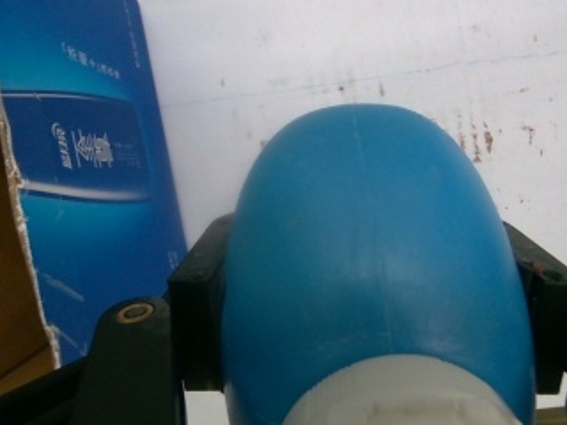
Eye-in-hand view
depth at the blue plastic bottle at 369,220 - 7.1 cm
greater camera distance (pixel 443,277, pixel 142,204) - pixel 142,204
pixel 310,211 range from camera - 7.5 cm
